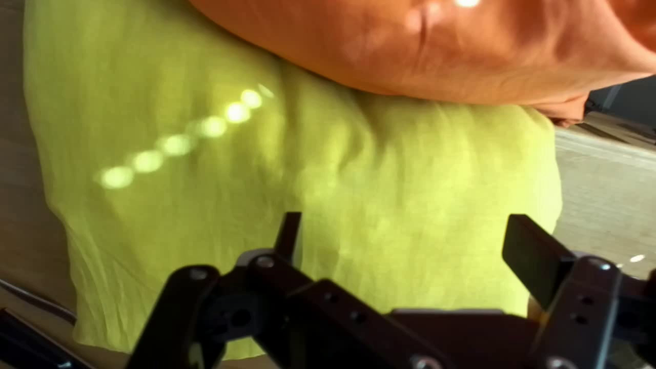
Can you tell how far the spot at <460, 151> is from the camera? about 10.2 in
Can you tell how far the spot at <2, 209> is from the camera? about 15.8 in
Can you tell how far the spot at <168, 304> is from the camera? about 3.7 in
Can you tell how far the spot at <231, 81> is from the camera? about 9.5 in
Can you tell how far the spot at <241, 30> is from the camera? about 8.7 in
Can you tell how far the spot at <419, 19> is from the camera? about 7.2 in
